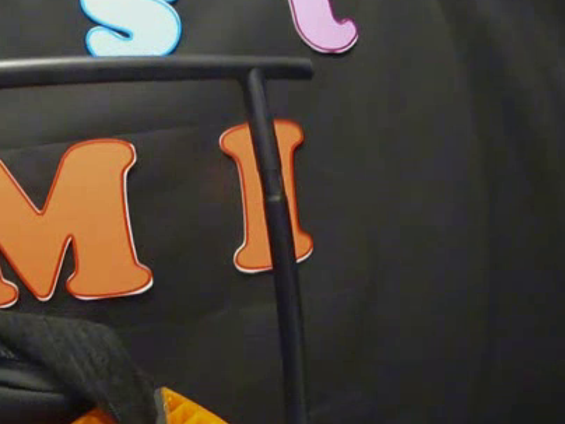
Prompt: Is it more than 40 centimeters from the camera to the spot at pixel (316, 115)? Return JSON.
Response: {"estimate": true}

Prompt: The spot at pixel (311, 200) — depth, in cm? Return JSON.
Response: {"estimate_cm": 95}

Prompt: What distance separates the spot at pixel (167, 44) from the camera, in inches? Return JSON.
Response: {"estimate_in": 33}

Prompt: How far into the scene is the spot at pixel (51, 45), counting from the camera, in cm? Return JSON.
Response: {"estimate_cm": 76}

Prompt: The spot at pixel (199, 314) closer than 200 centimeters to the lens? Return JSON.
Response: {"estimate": true}

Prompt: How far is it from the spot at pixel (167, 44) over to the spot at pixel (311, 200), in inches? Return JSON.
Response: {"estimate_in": 19}

